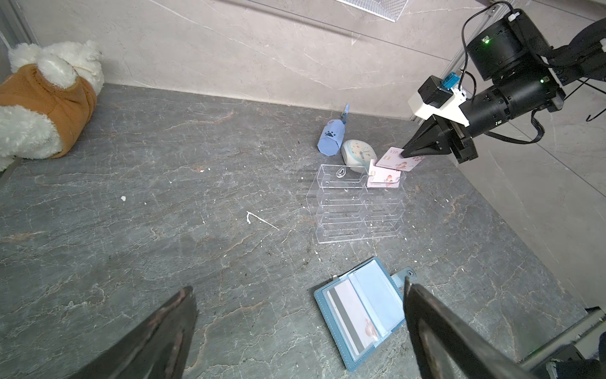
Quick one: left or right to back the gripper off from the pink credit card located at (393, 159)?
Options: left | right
left

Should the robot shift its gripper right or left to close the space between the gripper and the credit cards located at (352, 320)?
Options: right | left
right

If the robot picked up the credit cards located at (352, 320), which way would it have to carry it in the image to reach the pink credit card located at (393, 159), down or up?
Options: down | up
up

